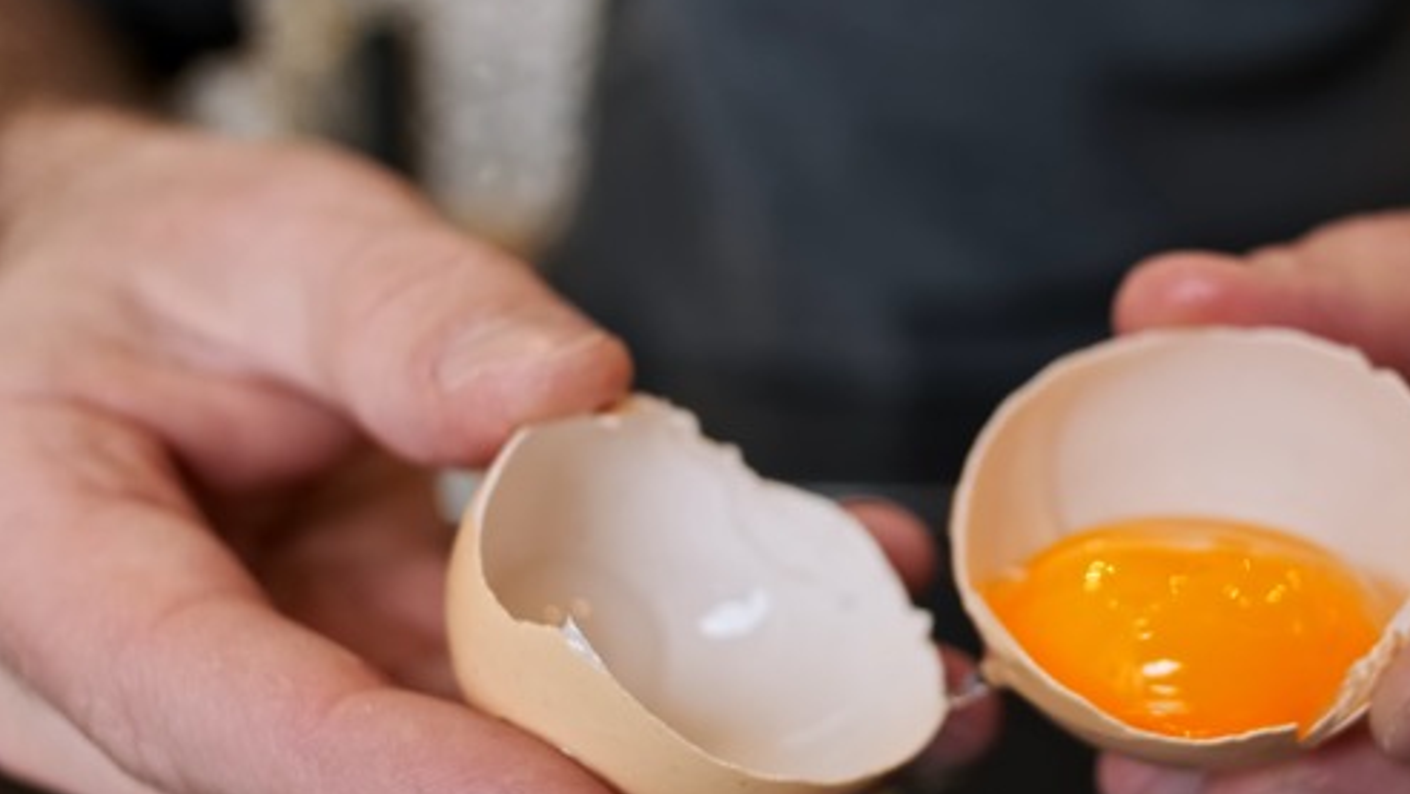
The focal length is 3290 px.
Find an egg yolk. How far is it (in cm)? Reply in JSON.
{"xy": [1193, 623], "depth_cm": 28.8}
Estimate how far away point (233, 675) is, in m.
0.270
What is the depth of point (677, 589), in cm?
30.1
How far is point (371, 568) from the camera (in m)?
0.323
